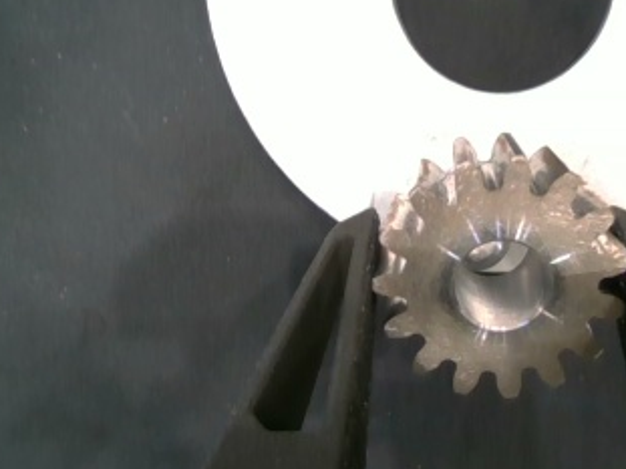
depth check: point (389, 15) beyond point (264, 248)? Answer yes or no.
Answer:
No
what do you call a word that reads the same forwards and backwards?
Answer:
a palindrome
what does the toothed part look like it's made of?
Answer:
it looks like it's made of metal.
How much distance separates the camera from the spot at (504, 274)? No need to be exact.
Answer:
About 10 cm
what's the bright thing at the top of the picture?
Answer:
it's a white ring-shaped object with a round dark opening in the middle.
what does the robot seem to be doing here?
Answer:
it seems to be gripping a gear, either picking it up or placing it.
